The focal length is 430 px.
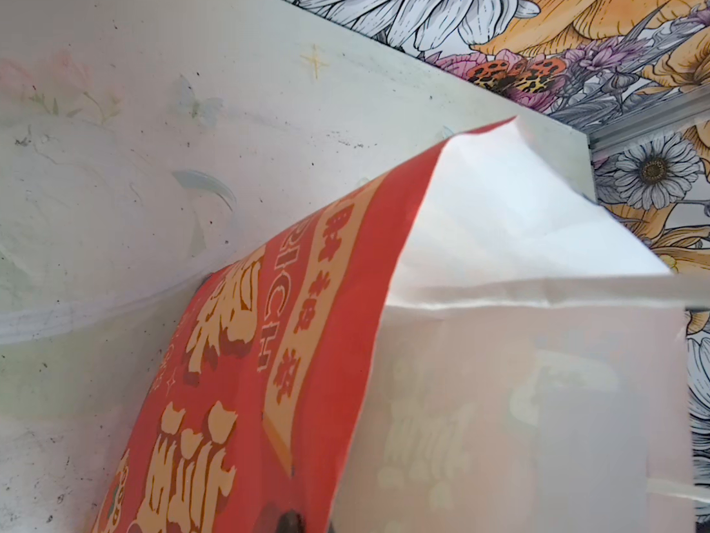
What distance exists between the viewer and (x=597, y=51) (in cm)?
63.3

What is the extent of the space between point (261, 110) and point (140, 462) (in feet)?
0.99

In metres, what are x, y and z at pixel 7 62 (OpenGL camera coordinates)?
(-0.237, 0.129, -0.277)

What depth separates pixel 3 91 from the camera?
10.71 inches

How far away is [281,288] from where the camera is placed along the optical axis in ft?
0.45

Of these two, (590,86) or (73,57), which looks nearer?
(73,57)

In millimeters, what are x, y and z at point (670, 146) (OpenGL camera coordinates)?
(528, 186, -817)

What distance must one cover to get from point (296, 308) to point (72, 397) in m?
0.23

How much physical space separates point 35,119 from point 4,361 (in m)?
0.15

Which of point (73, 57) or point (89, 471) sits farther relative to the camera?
point (73, 57)

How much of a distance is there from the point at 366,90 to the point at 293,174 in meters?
0.15

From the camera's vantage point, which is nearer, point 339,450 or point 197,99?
point 339,450

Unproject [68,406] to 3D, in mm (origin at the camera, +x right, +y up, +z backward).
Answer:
(-189, -86, -261)

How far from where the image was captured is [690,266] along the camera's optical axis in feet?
2.58

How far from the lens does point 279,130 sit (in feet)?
1.34

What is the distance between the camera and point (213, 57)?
0.38 metres

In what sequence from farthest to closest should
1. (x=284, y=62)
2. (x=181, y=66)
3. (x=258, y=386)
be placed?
1. (x=284, y=62)
2. (x=181, y=66)
3. (x=258, y=386)

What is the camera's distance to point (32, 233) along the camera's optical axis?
0.27m

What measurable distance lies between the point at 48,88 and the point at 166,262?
138 millimetres

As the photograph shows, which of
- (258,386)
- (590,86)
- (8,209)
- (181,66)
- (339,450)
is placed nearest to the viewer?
(339,450)

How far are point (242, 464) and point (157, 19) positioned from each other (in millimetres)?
363

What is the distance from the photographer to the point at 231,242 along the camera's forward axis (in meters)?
0.36

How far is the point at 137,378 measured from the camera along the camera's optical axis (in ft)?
0.95
